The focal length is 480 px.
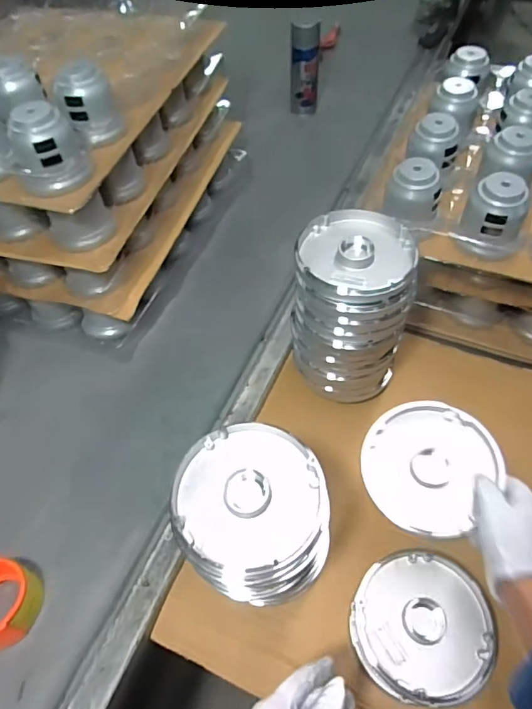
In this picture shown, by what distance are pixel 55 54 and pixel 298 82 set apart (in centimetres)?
53.7

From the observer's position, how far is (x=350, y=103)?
117.8 centimetres

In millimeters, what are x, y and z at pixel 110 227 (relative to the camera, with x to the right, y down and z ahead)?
(-222, -181, 690)

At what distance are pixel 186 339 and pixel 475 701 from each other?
0.598 metres

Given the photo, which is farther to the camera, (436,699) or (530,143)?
(530,143)

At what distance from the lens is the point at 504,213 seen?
1.968 feet

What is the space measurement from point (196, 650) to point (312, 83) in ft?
3.656

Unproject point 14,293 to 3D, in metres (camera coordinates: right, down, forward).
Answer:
(-0.393, -0.095, 0.757)

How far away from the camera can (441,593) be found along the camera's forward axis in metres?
0.532

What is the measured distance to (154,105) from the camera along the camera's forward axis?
0.723 metres

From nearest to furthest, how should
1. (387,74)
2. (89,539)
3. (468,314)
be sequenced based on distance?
1. (89,539)
2. (468,314)
3. (387,74)

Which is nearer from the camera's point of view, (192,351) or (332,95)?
(192,351)

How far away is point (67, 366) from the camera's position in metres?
0.769

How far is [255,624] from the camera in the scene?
578 mm

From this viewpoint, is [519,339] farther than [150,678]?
No

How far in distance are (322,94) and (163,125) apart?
57.4 centimetres

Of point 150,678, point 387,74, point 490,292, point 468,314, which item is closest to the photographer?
point 490,292

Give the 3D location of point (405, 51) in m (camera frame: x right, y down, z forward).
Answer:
(0.378, -0.819, 1.309)

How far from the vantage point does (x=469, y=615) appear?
51.9 cm

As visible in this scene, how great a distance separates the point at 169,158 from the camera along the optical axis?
780mm

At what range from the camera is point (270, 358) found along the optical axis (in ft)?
2.484

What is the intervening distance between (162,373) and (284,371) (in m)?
0.193

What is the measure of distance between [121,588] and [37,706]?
0.448 feet
